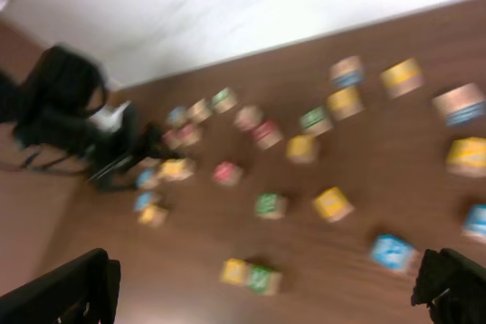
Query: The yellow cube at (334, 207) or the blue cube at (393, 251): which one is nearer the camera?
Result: the blue cube
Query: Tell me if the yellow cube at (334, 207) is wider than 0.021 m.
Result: yes
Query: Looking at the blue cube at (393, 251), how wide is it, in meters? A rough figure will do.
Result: 0.04 m
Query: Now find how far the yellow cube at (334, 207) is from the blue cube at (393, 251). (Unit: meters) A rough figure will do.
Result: 0.09 m
